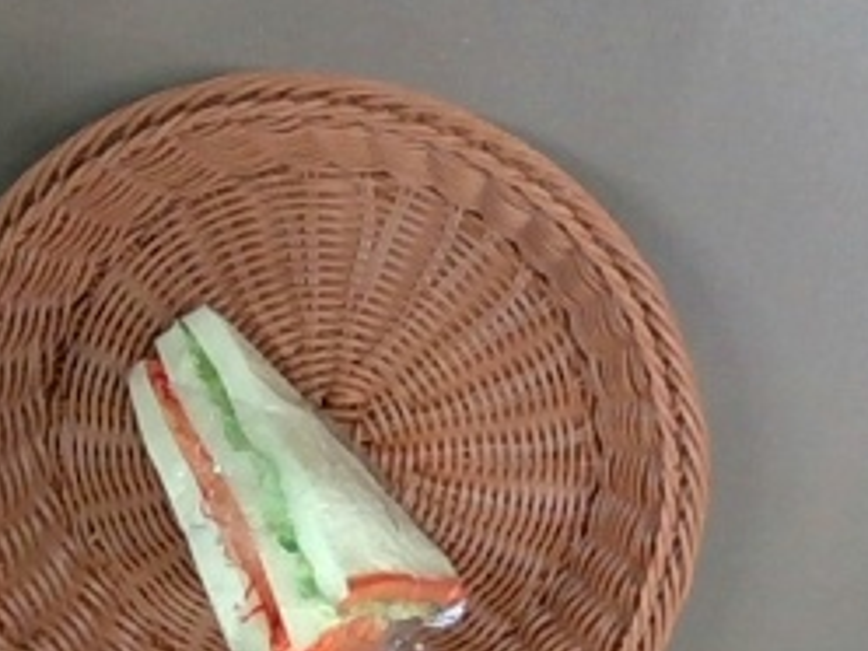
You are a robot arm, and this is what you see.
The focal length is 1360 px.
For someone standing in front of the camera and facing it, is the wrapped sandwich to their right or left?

right

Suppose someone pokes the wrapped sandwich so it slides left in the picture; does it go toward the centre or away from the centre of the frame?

away from the centre

